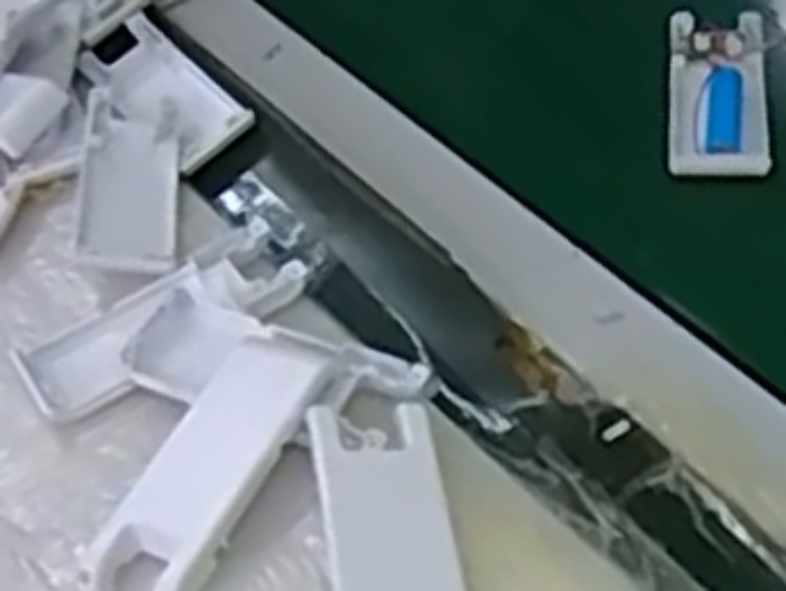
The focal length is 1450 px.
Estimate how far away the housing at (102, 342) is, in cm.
52.9
